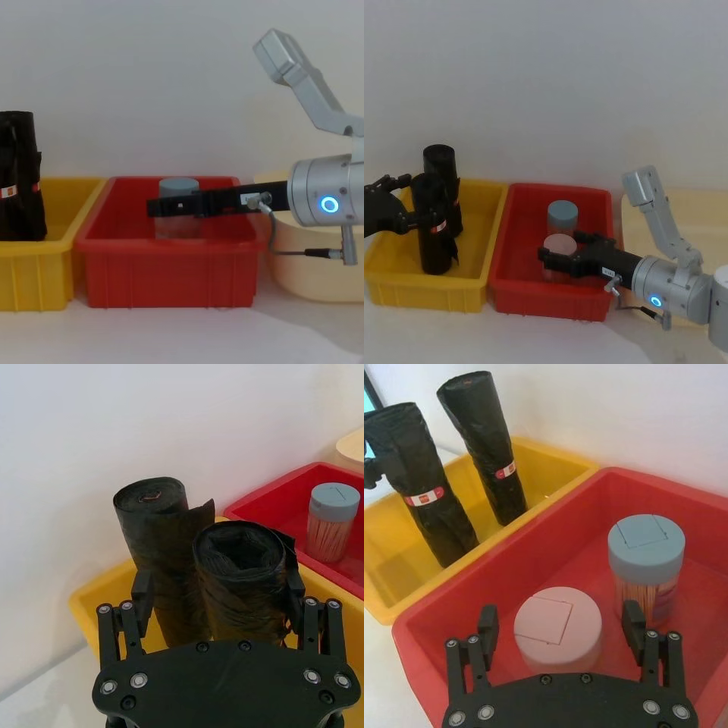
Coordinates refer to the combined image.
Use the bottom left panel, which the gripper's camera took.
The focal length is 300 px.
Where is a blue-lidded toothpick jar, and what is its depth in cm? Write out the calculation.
Position in the image: (332, 522)
Edges: (308, 518), (352, 526)
Apparent size = sqrt((352 - 308)^2 + (526 - 518)^2) = 45 px
Actual size: about 4.6 cm
Distance = focal length * actual size / apparent size = 300 * 4.6 / 45 = 30.7 cm
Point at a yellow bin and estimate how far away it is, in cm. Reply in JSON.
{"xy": [90, 595], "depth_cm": 26.0}
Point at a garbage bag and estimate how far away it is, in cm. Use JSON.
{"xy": [242, 606], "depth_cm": 15.1}
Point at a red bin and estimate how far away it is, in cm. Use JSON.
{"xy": [269, 491], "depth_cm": 37.1}
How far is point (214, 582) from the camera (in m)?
0.147
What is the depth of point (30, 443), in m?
0.204
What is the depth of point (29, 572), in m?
0.241
